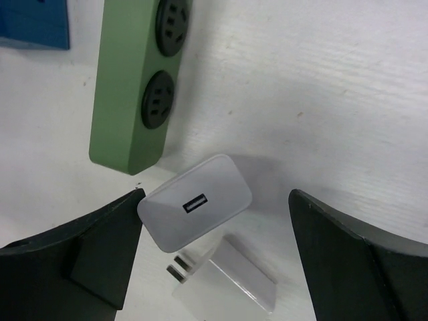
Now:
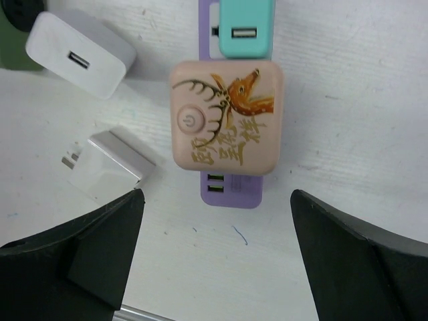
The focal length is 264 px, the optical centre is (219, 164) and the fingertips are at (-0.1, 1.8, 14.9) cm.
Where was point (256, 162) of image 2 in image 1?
out of view
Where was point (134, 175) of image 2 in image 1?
[261, 306]
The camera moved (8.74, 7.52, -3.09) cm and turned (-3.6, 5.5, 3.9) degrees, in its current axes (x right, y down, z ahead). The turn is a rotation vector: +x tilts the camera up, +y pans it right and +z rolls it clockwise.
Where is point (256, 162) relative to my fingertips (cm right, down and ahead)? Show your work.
Same point in image 1: out of view, so can't triangulate
Depth: about 13.1 cm
Right of the camera = (x - centre x) * depth / focal length = (256 - 219) * 13.1 / 264 = 1.8 cm
Down from the camera = (y - centre y) * depth / focal length = (162 - 164) * 13.1 / 264 = -0.1 cm
Offset = (right, down, depth) - fingertips = (1.8, -0.1, 13.1) - (-0.1, 1.8, 14.9) = (1.9, -1.9, -1.8) cm
Would closing now pinch that exact spot? no
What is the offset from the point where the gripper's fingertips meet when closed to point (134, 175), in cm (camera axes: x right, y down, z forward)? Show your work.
Same point in image 1: (261, 306)
Lens distortion: small
With the camera's turn undone = (261, 306) rotated by (3.6, -5.5, -3.9) degrees = (243, 282)
Shift in x = 243 - 134 = 109 px
Pixels from centre = 243 - 219 = 24 px
Depth = (focal length * move right - pixels from centre * move ahead) / shift = (264 * 8.74 - 24 * (-3.09)) / 109 = (2307.36 - (-74.16)) / 109 = 2381.52 / 109 = 21.8 cm
Right of the camera = (x - centre x) * depth / focal length = (134 - 219) * 21.8 / 264 = -7.0 cm
Down from the camera = (y - centre y) * depth / focal length = (175 - 164) * 21.8 / 264 = 0.9 cm
Offset = (right, down, depth) - fingertips = (-7.0, 0.9, 21.8) - (-0.1, 1.8, 14.9) = (-6.9, -0.9, 6.9) cm
Would closing now pinch that exact spot? no
